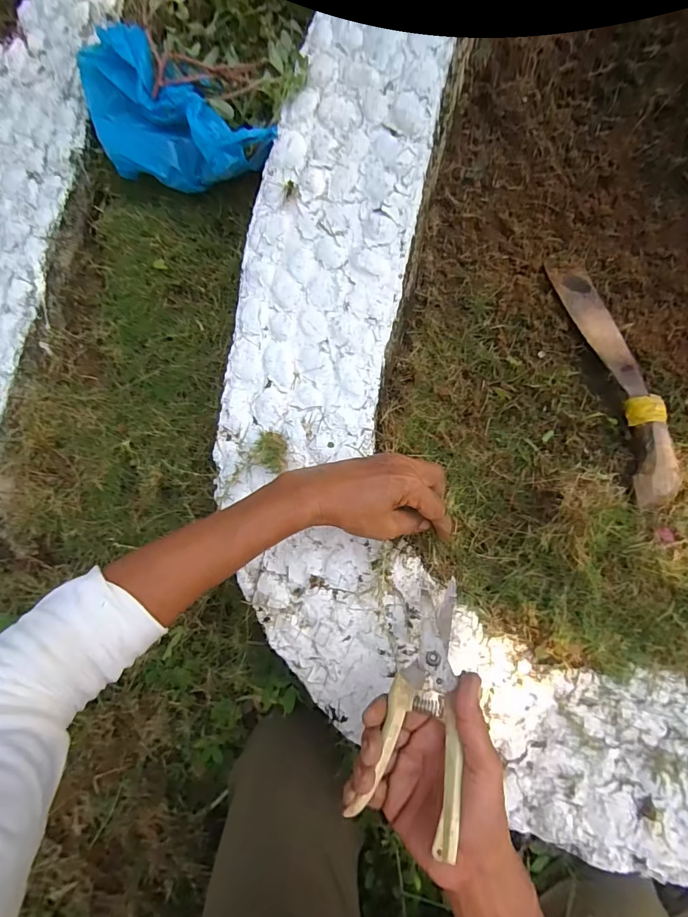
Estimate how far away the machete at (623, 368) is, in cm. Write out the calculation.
Edges: (577, 267), (670, 502)
Actual span: about 27.2 cm
Span in pixels = sqrt((670 - 577)^2 + (502 - 267)^2) = 253 px
Focal length: about 430 px
Distance from the camera = focal length * actual span / span in pixels = 430 * 27.2 / 253 = 46.2 cm
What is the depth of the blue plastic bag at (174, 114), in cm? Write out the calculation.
Edges: (89, 45), (260, 170)
Actual span: about 24.5 cm
Span in pixels = sqrt((260 - 89)^2 + (170 - 45)^2) = 212 px
Distance from the camera = focal length * actual span / span in pixels = 430 * 24.5 / 212 = 49.7 cm
